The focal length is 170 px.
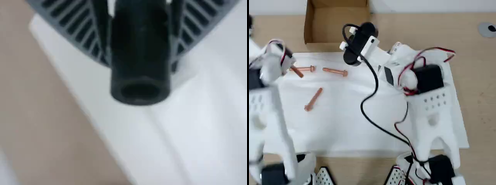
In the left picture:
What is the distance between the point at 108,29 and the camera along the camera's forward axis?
0.09m

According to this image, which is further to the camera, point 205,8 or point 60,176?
point 60,176

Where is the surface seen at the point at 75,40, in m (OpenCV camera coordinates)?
(-0.019, -0.020, 0.072)

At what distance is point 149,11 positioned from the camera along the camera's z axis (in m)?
0.08

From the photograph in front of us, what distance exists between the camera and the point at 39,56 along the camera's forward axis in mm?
297

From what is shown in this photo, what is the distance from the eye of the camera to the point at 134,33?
80mm

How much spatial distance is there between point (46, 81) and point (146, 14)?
25.5cm

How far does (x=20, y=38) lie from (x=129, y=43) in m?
0.28

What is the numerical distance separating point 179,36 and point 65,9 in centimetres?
4.8

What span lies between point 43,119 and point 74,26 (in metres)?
0.26

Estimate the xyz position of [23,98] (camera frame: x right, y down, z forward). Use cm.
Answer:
(-15.6, 1.4, 28.2)

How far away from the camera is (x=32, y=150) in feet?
0.91

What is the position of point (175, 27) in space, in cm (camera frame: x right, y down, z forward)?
(2.3, -2.7, 7.6)

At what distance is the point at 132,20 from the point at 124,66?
0.90 inches

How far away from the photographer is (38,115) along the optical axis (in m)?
0.29

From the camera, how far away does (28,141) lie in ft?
0.91

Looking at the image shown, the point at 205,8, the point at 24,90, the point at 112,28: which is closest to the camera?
the point at 205,8

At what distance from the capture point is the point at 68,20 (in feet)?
0.21

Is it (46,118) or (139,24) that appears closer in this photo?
(139,24)

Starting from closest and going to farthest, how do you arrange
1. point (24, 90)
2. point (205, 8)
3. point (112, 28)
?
point (205, 8) → point (112, 28) → point (24, 90)

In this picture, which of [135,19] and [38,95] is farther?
[38,95]

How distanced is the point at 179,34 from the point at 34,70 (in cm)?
27.4

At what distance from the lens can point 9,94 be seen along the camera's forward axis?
0.903ft
